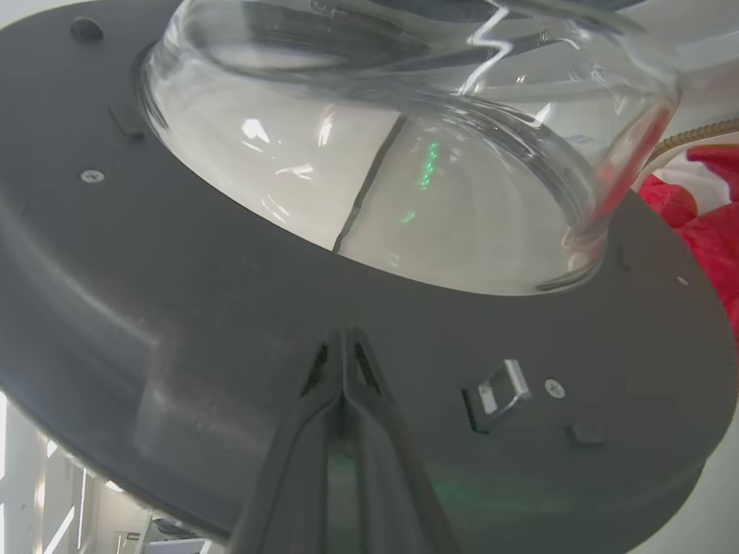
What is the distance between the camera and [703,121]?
34.7cm

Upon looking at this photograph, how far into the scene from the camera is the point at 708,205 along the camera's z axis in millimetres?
344

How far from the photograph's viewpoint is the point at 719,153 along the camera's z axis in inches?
13.58

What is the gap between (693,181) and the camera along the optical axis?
1.170 ft

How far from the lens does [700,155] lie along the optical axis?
1.156 ft
